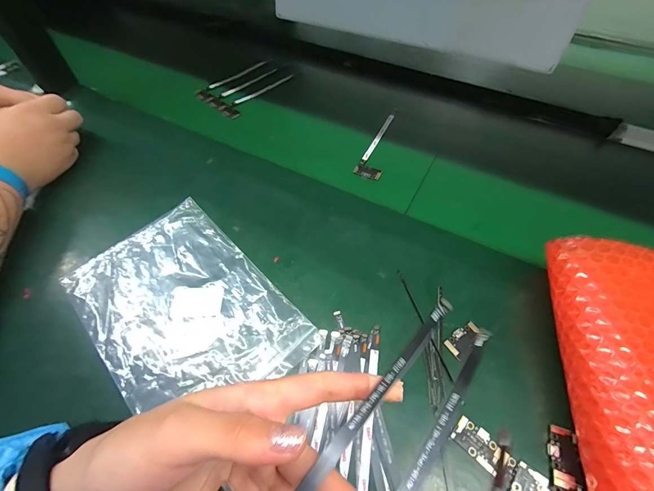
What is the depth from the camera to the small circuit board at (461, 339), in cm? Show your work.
Opposite edges: (476, 325), (451, 353)
Physical size across the line of sight ≈ 3.5 cm
Apparent size = √((476 - 451)² + (353 - 325)²) = 38 px
Focal length ≈ 320 px
Distance from the camera = focal length · physical size / apparent size = 320 · 3.5 / 38 = 29.5 cm
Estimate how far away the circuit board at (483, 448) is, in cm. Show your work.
Opposite edges: (459, 418), (513, 480)
Physical size across the line of sight ≈ 6.6 cm
Apparent size = √((513 - 459)² + (480 - 418)²) = 82 px
Distance from the camera = focal length · physical size / apparent size = 320 · 6.6 / 82 = 25.8 cm
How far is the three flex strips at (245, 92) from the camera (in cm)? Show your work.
Opposite edges: (212, 108), (288, 65)
Physical size across the line of sight ≈ 16.4 cm
Apparent size = √((288 - 212)² + (108 - 65)²) = 87 px
Distance from the camera = focal length · physical size / apparent size = 320 · 16.4 / 87 = 60.3 cm
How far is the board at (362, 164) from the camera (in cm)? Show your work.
Opposite edges: (396, 113), (356, 174)
Physical size across the line of sight ≈ 11.1 cm
Apparent size = √((396 - 356)² + (174 - 113)²) = 73 px
Distance from the camera = focal length · physical size / apparent size = 320 · 11.1 / 73 = 48.7 cm
